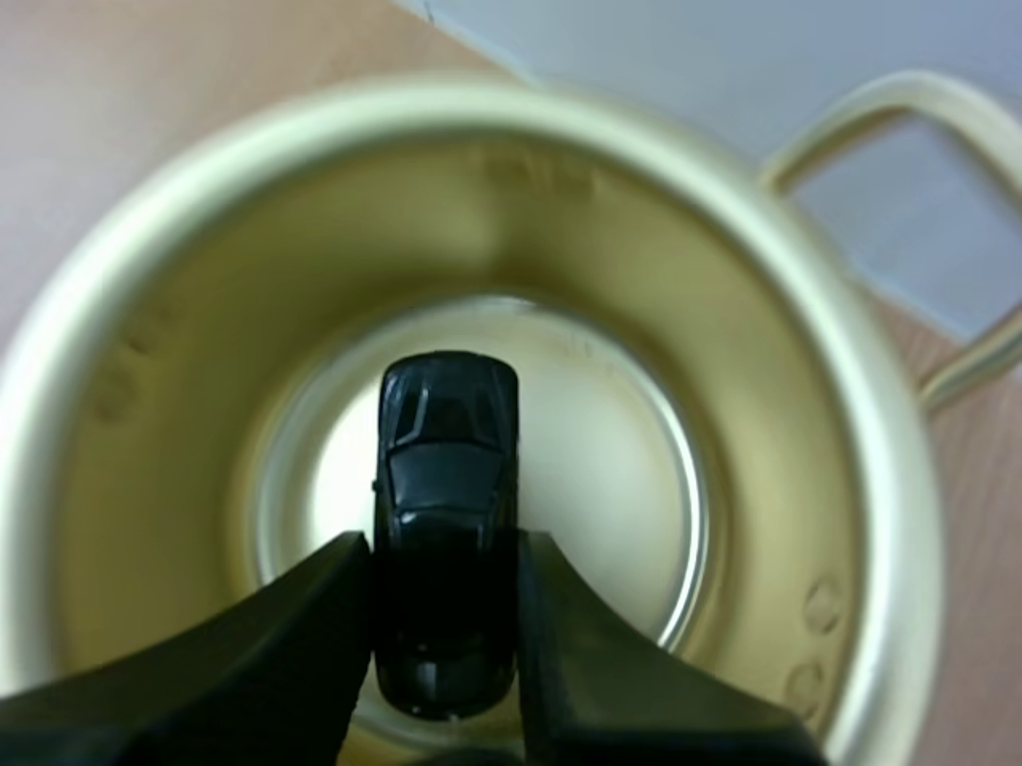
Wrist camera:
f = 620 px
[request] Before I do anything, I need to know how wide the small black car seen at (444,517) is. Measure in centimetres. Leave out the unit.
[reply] 2.5
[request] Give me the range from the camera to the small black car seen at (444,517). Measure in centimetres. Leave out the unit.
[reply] 10.6
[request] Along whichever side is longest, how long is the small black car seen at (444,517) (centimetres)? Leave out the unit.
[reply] 6.7
